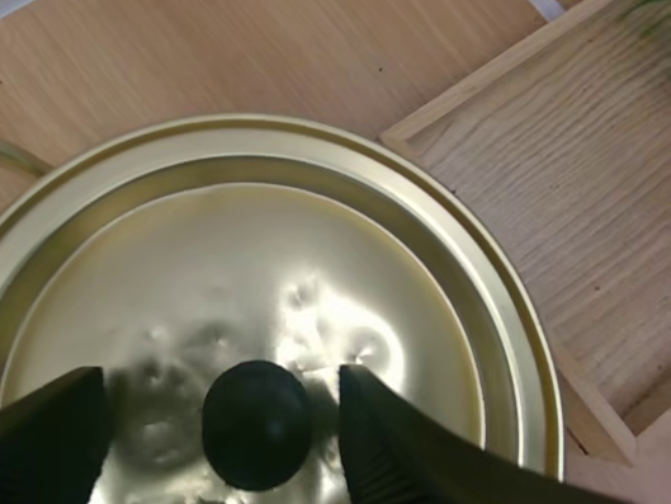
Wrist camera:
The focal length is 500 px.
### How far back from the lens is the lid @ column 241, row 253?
139 millimeters

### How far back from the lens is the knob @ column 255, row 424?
109 millimeters

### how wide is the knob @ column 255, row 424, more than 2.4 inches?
No

